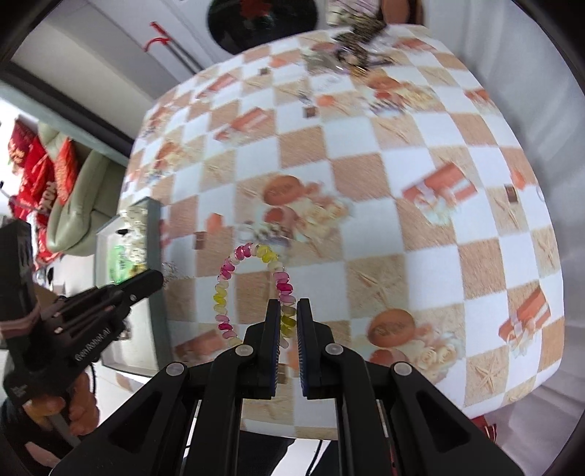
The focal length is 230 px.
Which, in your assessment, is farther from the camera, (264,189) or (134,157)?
(134,157)

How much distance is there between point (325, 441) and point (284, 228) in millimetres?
273

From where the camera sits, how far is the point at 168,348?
0.921 ft

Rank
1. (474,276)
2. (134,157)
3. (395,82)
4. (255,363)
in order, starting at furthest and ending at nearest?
(134,157) > (395,82) > (474,276) > (255,363)

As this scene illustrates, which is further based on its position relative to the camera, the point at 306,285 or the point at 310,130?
the point at 310,130

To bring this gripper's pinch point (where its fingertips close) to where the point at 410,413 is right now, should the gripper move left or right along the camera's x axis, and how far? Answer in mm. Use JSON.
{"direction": "right", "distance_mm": 31}

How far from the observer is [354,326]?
0.217 m

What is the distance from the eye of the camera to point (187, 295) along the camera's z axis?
0.291m

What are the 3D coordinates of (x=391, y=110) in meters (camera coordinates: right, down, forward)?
(0.148, -0.197, 0.248)

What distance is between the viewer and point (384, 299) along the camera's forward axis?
0.213 meters

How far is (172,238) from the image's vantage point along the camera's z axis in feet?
1.057

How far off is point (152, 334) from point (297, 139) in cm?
33.8

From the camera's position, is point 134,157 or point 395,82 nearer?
point 395,82

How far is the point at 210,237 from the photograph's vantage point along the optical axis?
0.973 ft

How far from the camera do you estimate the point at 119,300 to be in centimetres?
13.2

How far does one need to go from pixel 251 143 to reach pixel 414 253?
0.266 metres

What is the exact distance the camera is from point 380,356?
201 mm

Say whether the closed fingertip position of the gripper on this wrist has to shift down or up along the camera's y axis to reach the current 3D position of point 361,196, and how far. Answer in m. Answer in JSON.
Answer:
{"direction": "up", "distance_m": 0.098}

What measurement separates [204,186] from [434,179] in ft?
1.042

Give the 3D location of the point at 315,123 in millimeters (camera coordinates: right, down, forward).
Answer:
(40, -178, 280)

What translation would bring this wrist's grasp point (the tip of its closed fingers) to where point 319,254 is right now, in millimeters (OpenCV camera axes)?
(34, -32, 115)

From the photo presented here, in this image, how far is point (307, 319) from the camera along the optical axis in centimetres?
9.6

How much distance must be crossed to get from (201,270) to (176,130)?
0.318 metres

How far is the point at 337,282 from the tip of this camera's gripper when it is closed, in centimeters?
11.5

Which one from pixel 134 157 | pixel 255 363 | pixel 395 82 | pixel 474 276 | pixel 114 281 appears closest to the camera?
pixel 255 363

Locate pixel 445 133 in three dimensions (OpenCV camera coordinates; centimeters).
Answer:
(21.4, -15.6, 21.7)

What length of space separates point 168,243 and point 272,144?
22.0 centimetres
